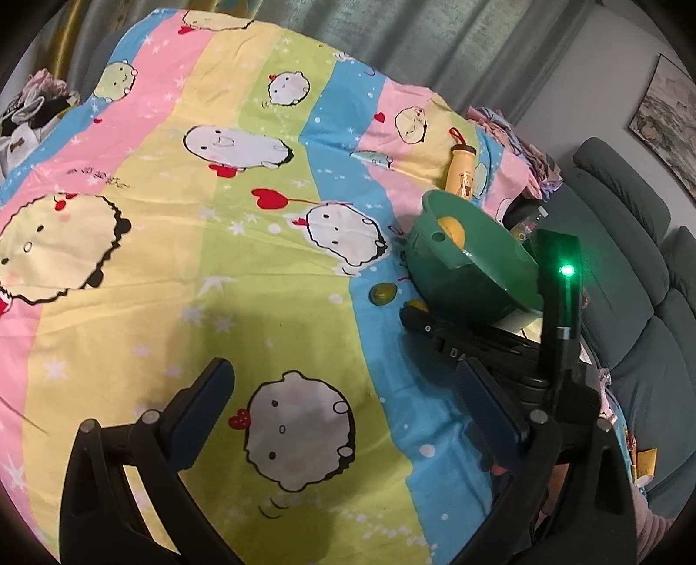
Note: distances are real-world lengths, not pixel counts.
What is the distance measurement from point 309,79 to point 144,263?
17.14 inches

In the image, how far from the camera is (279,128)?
0.421 meters

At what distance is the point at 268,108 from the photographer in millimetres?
389

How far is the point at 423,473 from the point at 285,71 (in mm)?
578

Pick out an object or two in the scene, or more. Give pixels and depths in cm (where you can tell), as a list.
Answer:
- sheet (218, 244): 19.4 cm
- bowl (461, 278): 20.8 cm
- grey sofa (644, 278)

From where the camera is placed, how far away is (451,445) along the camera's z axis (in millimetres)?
160

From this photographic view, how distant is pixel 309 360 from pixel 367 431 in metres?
0.061

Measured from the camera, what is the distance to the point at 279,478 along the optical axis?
10.6 centimetres

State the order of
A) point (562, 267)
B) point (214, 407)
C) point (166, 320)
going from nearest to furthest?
point (214, 407)
point (562, 267)
point (166, 320)

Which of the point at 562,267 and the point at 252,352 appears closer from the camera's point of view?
the point at 562,267

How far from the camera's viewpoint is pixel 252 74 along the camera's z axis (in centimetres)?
33.7

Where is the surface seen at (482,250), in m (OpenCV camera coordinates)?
(0.197, -0.049, 0.358)

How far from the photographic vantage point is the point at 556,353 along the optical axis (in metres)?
0.110

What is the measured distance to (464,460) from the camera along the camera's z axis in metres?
0.154

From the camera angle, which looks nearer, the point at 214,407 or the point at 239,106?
the point at 214,407

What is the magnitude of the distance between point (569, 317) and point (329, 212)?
257mm

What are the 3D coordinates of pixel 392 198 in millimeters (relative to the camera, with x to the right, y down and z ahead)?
(67, -132, 395)

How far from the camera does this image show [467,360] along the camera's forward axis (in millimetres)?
101
